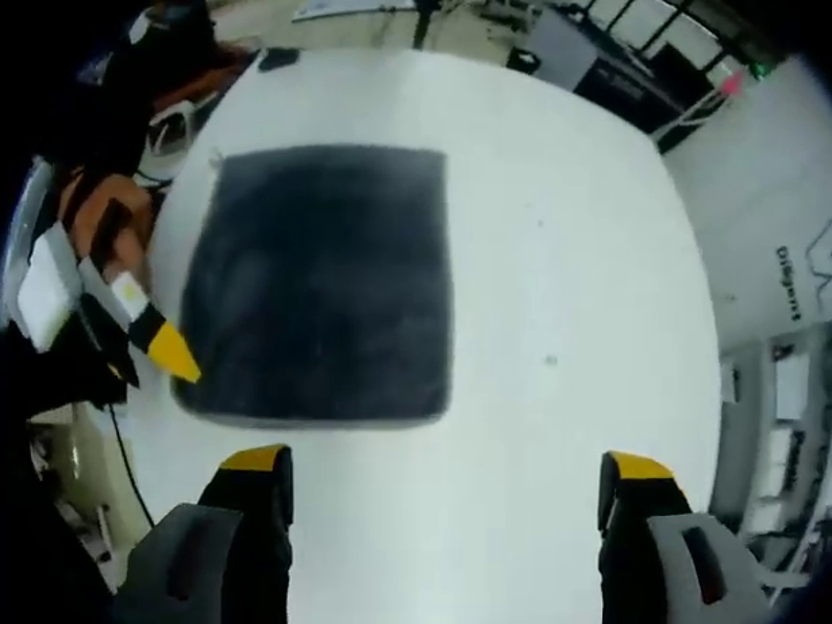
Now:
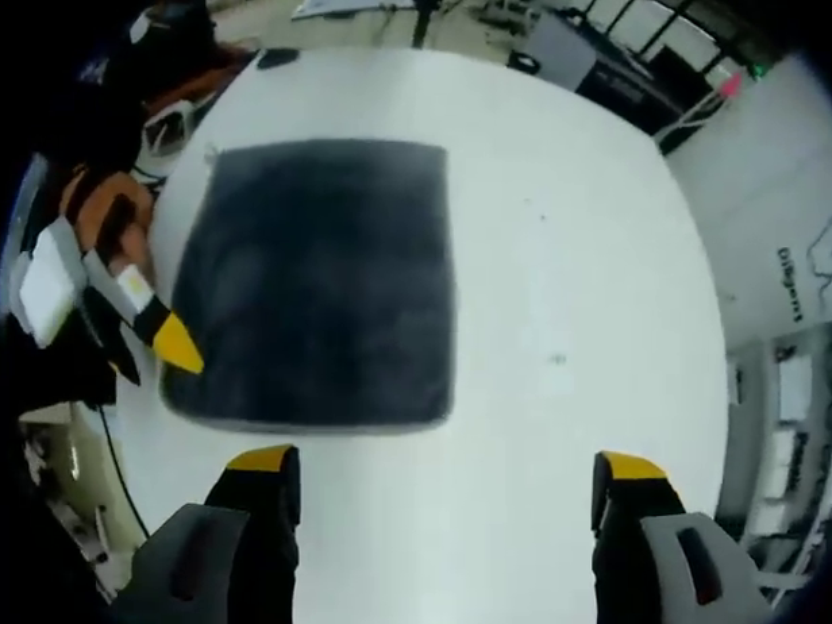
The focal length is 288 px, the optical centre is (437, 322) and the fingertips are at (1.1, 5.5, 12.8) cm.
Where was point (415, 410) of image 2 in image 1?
[413, 407]
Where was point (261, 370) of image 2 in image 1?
[268, 371]
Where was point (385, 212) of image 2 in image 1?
[389, 219]
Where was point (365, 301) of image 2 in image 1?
[366, 308]
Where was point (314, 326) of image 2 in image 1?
[319, 331]
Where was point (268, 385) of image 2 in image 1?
[271, 386]
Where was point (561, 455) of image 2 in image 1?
[556, 454]
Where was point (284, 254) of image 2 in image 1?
[290, 261]
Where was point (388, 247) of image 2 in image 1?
[390, 254]
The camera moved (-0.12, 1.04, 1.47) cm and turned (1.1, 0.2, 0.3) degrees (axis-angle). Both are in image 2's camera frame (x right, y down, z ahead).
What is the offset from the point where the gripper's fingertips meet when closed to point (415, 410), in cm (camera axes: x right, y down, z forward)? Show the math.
Same point in image 1: (413, 407)
Lens distortion: small
Corrected for the turn = (413, 407) rotated by (-1.1, -0.2, -0.3) degrees = (412, 413)
Shift in x = 412 - 415 = -3 px, too small to triangulate
Depth by eye ~ 26.5 cm
Right of the camera ~ -2.2 cm
Down from the camera ~ 8.4 cm
From the fingertips = (right, down, depth) - fingertips = (-2.2, 8.4, 26.5) - (1.1, 5.5, 12.8) = (-3.3, 2.9, 13.7) cm
Is that point where the fingertips would close? no
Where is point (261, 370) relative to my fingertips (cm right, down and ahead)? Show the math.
Same point in image 1: (268, 371)
Lens distortion: too large to triangulate
Depth by eye ~ 23.9 cm
Right of the camera ~ -17.2 cm
Down from the camera ~ 4.7 cm
From the fingertips = (right, down, depth) - fingertips = (-17.2, 4.7, 23.9) - (1.1, 5.5, 12.8) = (-18.3, -0.8, 11.1) cm
Is that point where the fingertips would close? no
